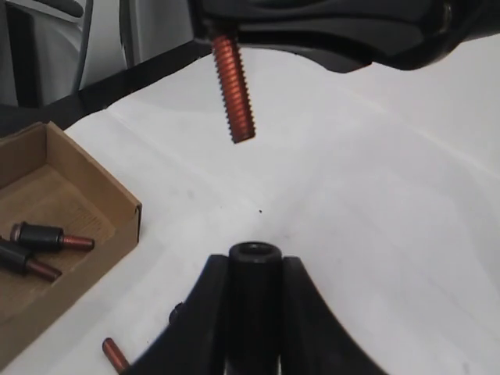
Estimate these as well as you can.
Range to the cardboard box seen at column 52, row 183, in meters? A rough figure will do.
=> 0.40 meters
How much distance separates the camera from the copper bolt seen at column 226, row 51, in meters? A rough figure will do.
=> 0.12 meters
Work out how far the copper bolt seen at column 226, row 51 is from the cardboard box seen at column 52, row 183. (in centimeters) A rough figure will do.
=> 34 centimeters
